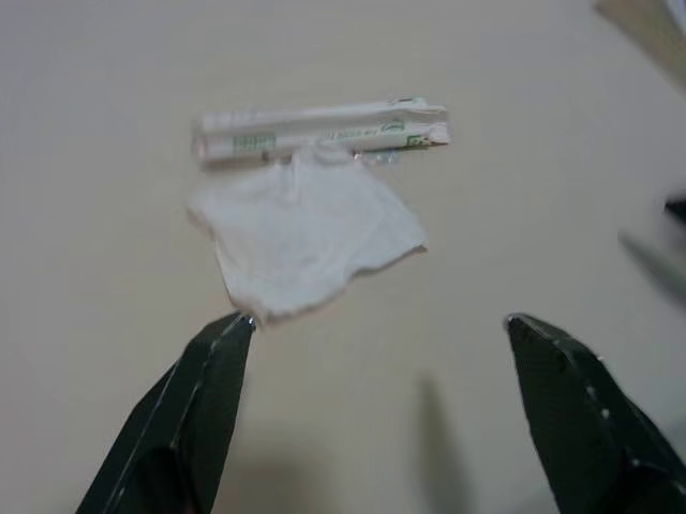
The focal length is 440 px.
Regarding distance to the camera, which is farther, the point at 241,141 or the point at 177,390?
the point at 241,141

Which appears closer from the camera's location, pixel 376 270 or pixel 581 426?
pixel 581 426

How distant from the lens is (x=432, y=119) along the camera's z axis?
0.858ft

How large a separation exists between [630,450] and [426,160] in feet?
0.649

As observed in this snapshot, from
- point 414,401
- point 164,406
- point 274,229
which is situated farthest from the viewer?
point 274,229

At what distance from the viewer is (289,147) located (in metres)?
0.242

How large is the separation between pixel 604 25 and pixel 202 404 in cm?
42.2

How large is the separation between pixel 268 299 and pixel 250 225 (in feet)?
0.140

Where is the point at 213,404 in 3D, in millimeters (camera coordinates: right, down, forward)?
(-24, 27, 79)

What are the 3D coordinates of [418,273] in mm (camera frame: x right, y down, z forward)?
(31, 8, 193)

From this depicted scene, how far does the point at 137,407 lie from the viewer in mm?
71

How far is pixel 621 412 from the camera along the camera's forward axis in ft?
0.228

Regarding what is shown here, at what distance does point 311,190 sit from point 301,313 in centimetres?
7.3

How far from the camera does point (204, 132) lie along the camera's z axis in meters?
0.242

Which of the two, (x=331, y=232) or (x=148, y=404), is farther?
(x=331, y=232)

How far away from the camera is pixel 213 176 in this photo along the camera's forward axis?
0.229m

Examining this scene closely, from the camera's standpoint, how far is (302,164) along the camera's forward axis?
235 mm

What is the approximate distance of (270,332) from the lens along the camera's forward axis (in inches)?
6.76

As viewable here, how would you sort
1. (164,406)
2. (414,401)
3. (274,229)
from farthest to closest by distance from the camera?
(274,229), (414,401), (164,406)

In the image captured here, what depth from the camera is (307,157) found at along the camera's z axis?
0.238 meters

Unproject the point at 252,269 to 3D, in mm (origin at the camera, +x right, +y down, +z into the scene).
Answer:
(-41, 6, 190)

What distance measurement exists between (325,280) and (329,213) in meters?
0.040

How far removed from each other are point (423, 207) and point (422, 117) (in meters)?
0.069
